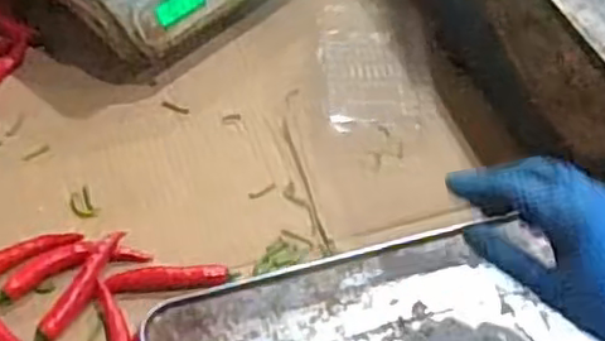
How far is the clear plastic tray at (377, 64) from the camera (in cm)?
79.8
